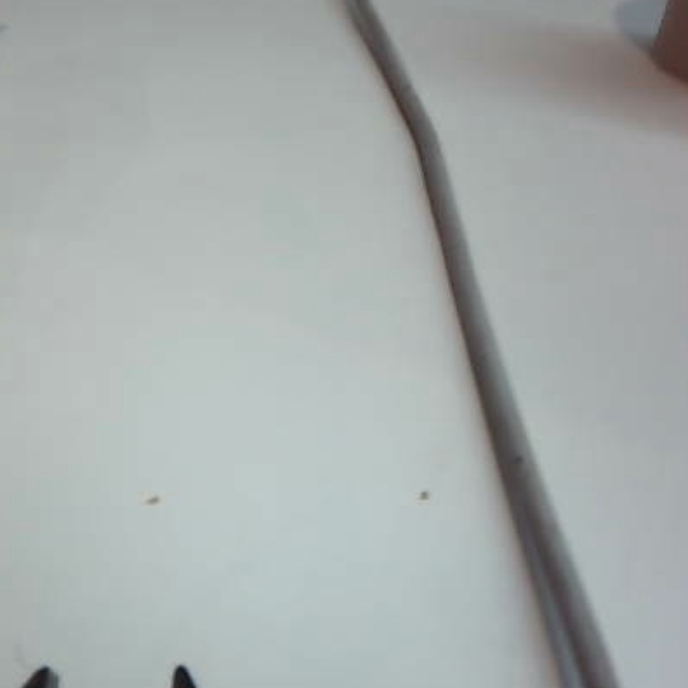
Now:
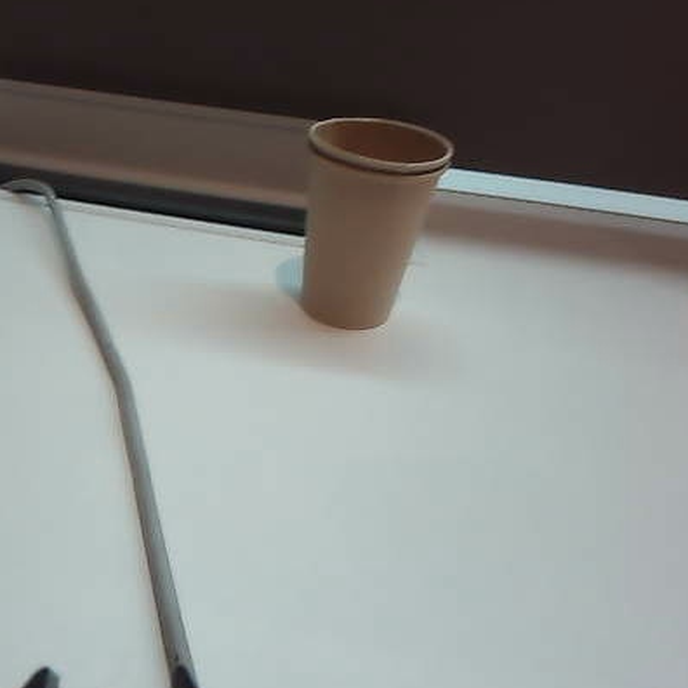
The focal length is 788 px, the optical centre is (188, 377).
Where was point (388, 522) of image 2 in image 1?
out of view
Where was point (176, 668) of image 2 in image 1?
[516, 471]
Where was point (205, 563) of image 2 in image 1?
[543, 355]
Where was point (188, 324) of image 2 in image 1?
[504, 69]
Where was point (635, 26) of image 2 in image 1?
out of view
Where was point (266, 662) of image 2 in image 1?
[630, 483]
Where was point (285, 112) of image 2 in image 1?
out of view
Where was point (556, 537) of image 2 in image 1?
out of view
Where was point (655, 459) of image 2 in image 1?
out of view
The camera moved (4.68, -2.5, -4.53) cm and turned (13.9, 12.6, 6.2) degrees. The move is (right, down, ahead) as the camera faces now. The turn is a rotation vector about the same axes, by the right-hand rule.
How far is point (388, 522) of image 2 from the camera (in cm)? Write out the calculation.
Same point in image 1: out of view, so can't triangulate
Depth ≈ 31.8 cm
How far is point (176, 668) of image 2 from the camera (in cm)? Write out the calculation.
Same point in image 1: (516, 471)
Lens distortion: small
Corrected for the turn = (516, 471) rotated by (-13.9, -12.6, -6.2) degrees = (357, 634)
Shift in x = 357 - 176 = 181 px
Pixels from centre = 357 - 188 = 169 px
Depth = (focal length · move right - pixels from centre · move ahead) / shift = (788 · 4.68 - 169 · (-4.53)) / 181 = (3687.84 - (-765.57)) / 181 = 4453.41 / 181 = 24.6 cm
